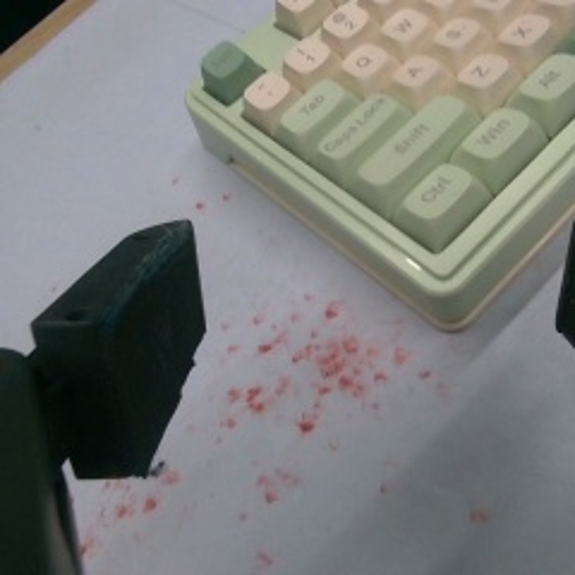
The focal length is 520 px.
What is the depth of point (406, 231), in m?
0.144
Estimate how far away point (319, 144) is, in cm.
15.9
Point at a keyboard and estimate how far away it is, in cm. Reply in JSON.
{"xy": [434, 123], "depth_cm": 14.9}
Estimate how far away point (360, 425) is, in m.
0.145
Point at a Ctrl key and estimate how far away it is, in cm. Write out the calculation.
Pixel: (449, 197)
Endpoints: (412, 235), (471, 176)
Apparent size = sqrt((471 - 412)^2 + (235 - 176)^2) = 83 px
Actual size ≈ 2.2 cm
Distance = focal length * actual size / apparent size = 520 * 2.2 / 83 = 13.8 cm
